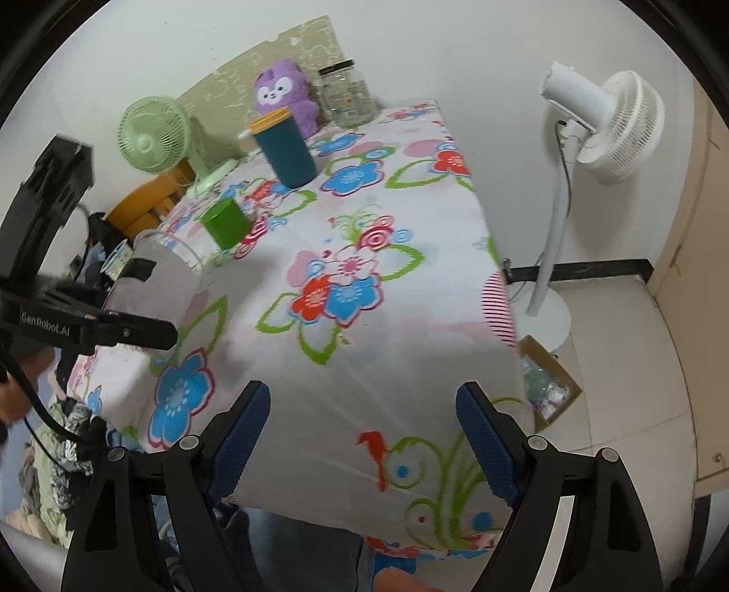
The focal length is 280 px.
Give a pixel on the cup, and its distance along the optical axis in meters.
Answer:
(160, 269), 0.158 meters

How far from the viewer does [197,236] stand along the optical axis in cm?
37.9

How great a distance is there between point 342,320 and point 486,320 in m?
0.09

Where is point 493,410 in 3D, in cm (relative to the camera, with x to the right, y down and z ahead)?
(4.7, 3.6, 8.8)

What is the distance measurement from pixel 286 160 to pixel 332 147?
0.14 m

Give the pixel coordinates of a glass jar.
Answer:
[345, 94]

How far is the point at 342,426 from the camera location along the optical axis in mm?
134

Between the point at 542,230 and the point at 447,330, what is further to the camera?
the point at 542,230

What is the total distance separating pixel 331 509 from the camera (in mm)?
108

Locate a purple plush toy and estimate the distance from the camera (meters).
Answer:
(282, 94), 0.458 meters

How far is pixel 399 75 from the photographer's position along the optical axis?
46.6 cm

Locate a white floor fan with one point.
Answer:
[611,122]

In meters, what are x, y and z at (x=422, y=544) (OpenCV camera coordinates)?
(0.027, 0.106, 0.092)

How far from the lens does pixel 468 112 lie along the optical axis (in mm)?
513

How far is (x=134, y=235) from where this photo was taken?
2.884 ft

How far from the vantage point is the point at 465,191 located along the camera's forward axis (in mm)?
221

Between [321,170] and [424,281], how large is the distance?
272 millimetres

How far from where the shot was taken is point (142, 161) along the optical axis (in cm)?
44.8

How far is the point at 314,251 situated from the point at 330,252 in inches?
0.67

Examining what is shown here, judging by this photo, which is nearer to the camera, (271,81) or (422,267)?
(422,267)

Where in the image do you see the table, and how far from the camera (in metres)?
(387, 319), 0.166 metres

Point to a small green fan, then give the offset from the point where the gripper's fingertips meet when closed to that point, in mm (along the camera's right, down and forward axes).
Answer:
(151, 137), offset (-480, -432, 277)

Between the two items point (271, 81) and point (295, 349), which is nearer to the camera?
point (295, 349)
